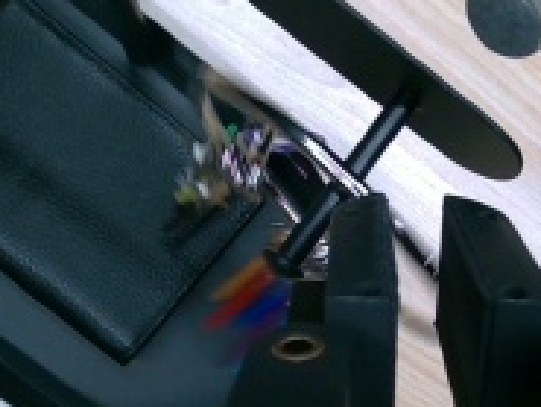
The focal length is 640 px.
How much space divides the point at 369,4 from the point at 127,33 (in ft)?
0.395

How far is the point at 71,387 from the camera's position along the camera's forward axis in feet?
0.945

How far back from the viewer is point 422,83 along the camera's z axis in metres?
0.115

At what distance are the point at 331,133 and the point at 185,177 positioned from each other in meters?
0.072

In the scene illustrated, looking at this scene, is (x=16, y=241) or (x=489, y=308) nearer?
(x=489, y=308)

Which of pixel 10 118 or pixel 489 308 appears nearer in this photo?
pixel 489 308

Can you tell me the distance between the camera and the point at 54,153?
0.299m

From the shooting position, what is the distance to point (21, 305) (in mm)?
291

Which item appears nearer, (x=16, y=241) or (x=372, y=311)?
(x=372, y=311)

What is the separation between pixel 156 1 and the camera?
31.3 centimetres

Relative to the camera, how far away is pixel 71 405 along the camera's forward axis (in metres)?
0.287

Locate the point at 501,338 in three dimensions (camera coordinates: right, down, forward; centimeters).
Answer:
(2.8, 1.7, 7.5)

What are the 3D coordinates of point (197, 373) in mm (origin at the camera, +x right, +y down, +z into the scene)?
(-32, 76, 291)

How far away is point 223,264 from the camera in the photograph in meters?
0.296

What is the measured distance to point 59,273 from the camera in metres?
0.292

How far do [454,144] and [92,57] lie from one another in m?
0.225

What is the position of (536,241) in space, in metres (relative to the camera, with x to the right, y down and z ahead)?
(0.135, 0.019, 0.308)

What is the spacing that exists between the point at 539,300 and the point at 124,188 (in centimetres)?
24.5

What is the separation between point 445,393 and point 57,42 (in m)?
0.242

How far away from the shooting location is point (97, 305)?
0.291 metres

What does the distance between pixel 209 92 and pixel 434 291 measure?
5.52 inches
